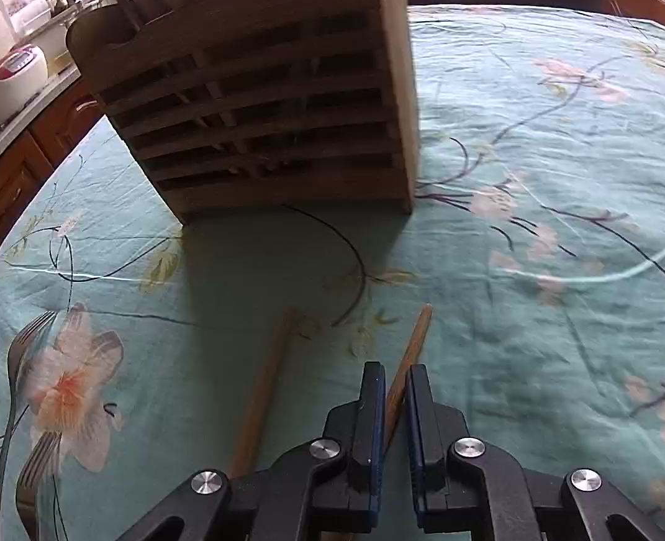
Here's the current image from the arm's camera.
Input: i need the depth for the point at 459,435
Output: 0.082 meters.
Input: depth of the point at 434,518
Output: 0.063 meters.
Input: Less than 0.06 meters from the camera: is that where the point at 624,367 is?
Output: No.
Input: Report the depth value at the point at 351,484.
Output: 0.073 meters.
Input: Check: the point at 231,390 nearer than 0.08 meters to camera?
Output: No.
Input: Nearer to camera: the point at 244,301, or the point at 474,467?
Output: The point at 474,467.
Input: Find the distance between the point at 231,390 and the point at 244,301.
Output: 0.039 meters.
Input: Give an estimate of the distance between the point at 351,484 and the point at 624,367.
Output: 0.095 meters.
